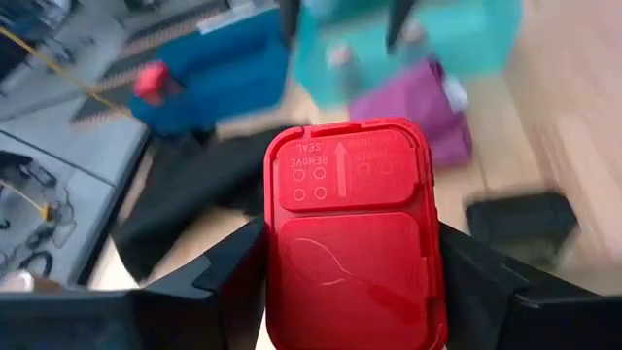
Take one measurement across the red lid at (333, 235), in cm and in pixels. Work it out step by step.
Actual span ≈ 4.6 cm
Opposite edges: (267, 237), (438, 233)
Span in the image = √((438 − 267)² + (237 − 233)²) = 171 px
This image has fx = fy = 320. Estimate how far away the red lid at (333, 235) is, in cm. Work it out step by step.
Depth = focal length × actual span / span in the image = 320 × 4.6 / 171 = 8.6 cm
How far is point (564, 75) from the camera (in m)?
0.32
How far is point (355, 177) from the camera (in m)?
0.08
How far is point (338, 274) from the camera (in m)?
0.08
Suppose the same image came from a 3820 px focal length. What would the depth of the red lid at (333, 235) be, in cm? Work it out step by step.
Depth = focal length × actual span / span in the image = 3820 × 4.6 / 171 = 102.8 cm
